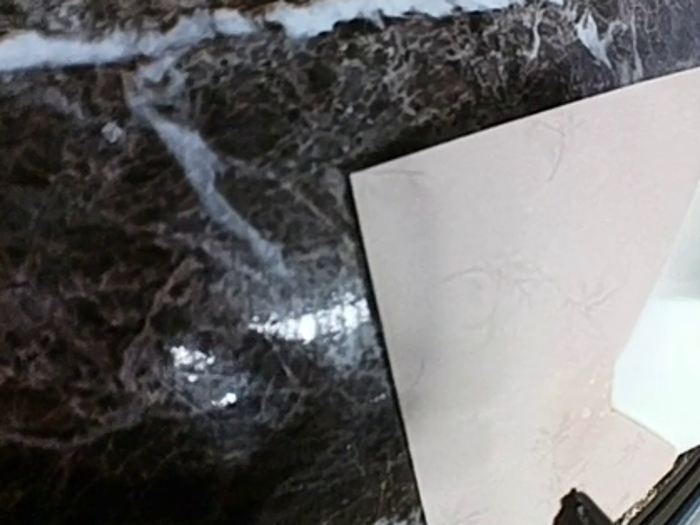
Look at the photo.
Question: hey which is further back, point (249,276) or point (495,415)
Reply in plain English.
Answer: My answer is point (495,415).

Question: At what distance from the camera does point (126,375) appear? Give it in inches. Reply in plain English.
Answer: Somewhere near 3.1 in.

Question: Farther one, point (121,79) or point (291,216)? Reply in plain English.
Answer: Point (291,216), I'd say.

